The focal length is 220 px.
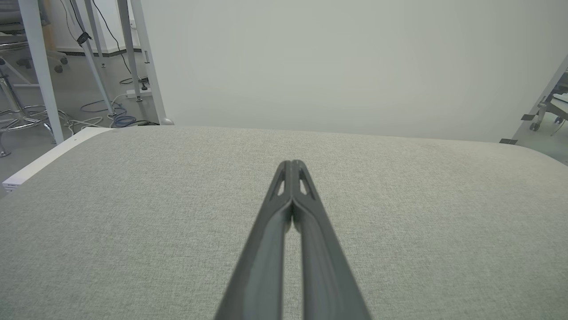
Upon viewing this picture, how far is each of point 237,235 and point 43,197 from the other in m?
0.275

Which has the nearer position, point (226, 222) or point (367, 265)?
point (367, 265)

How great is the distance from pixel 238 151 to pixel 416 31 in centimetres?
55.8

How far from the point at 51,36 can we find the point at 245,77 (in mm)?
3221

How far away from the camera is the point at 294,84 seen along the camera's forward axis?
2.132ft

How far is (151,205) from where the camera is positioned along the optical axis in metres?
0.269

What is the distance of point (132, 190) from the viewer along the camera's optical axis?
287 mm

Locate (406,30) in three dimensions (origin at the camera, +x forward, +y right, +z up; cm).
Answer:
(55.1, 32.0, 32.2)

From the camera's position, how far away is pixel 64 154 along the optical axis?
0.372m

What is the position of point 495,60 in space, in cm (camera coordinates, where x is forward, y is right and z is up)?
(57.3, 59.3, 26.2)

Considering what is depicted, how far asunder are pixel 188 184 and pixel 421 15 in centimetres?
66.4

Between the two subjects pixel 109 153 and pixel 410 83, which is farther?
pixel 410 83

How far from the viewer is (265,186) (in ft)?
1.006

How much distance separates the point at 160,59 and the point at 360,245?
71.0cm

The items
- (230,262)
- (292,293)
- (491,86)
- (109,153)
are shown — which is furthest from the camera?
(491,86)

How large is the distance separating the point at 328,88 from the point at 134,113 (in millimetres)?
1272

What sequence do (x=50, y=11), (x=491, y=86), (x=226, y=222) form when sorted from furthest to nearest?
(x=50, y=11) > (x=491, y=86) > (x=226, y=222)

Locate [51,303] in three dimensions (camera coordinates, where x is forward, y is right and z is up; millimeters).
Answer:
(173, -205, -132)

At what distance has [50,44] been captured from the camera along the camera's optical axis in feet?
7.672

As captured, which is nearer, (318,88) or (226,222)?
(226,222)

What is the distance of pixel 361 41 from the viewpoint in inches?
22.60

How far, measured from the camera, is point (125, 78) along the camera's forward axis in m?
1.863

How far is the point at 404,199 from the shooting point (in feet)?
0.986
